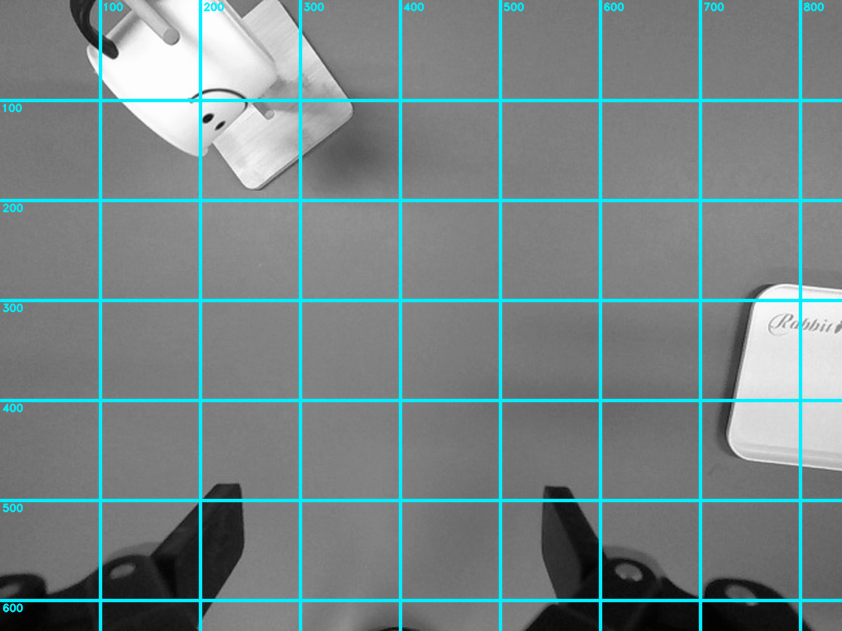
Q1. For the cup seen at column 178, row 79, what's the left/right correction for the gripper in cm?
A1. Left: 13.9 cm

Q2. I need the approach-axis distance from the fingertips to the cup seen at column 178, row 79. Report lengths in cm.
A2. Approximately 15.7 cm

